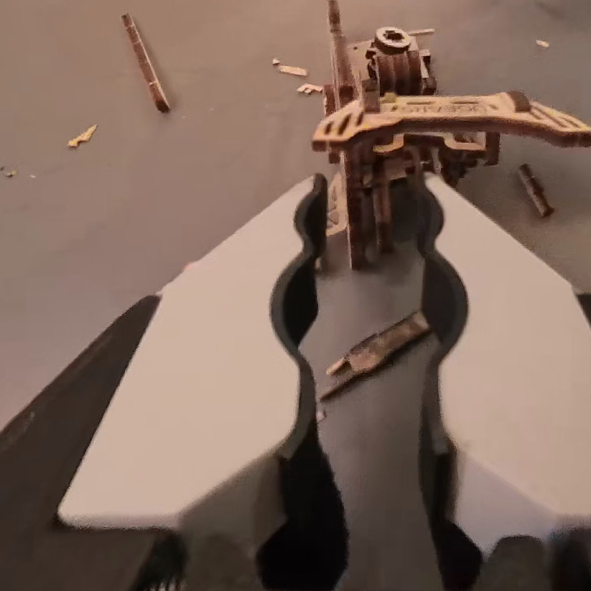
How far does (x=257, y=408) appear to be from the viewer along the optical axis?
7.8 cm

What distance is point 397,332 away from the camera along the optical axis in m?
0.166

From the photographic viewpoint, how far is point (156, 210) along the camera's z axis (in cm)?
20.2

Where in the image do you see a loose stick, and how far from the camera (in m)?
[146,60], 0.217 m

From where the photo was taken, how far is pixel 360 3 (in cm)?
21.4

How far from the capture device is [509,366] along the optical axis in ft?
0.258

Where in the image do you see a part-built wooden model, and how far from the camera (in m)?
(398, 131), 0.124 m

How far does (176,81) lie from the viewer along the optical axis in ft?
0.718

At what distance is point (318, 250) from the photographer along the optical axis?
12.7 centimetres

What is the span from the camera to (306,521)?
0.526 ft
